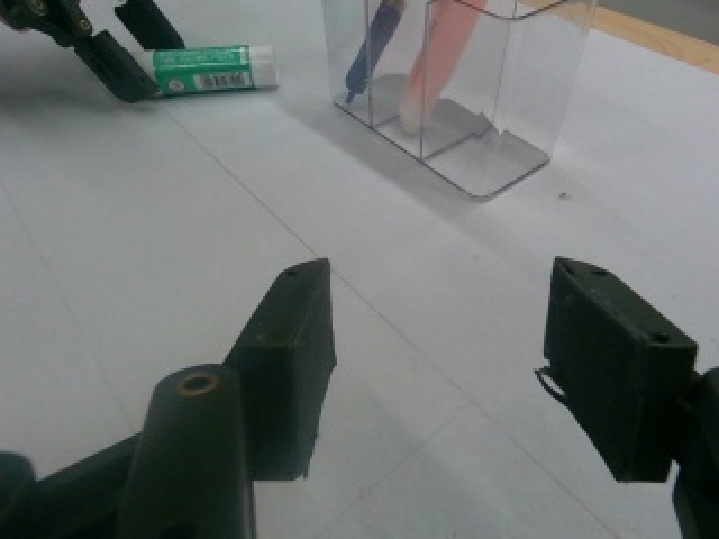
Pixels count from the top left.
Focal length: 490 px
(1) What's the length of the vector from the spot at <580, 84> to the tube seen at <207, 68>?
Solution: 23 cm.
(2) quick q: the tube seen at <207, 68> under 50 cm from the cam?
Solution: Yes.
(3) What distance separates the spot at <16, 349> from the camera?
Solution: 19 cm.
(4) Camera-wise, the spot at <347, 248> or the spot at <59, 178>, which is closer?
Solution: The spot at <347, 248>.
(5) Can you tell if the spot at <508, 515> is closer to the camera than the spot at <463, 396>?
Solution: Yes.
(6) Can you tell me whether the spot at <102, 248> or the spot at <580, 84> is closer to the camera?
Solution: The spot at <102, 248>.
